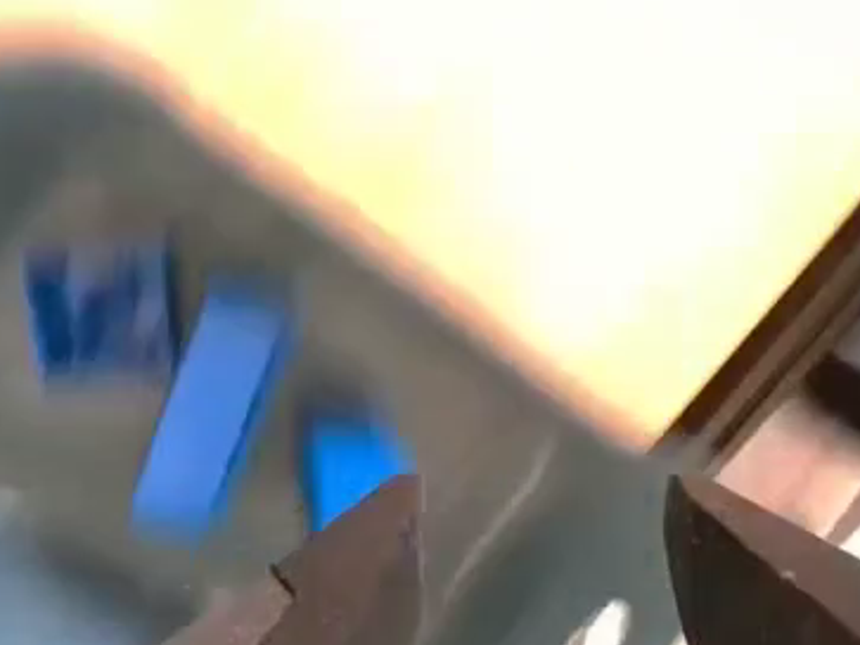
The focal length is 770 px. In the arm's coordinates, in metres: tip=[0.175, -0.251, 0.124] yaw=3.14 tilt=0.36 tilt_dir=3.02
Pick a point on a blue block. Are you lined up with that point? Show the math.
Blue block: at (230, 361)
Spot straight below the gripper: (337, 279)
Error right in the image ≈ -0.035 m
Error up in the image ≈ -0.012 m
Image right, in the arm's axes = (cos(yaw), sin(yaw)) = (cos(3.14), sin(3.14)) = (-1.000, 0.002)
Image up, in the arm's axes = (-sin(yaw), cos(yaw)) = (-0.002, -1.000)
Move = error right × image right + error up × image up = -0.035 × (-1.000, 0.002) + (-0.012) × (-0.002, -1.000) = (0.035, 0.012) m
New position = tip + move = (0.175, -0.251) + (0.035, 0.012) = (0.210, -0.239) m
Length of the move = √(0.035² + 0.012²) = 0.037 m
Lined up (within 0.02 m)? 0.037 ≥ 0.02, so no
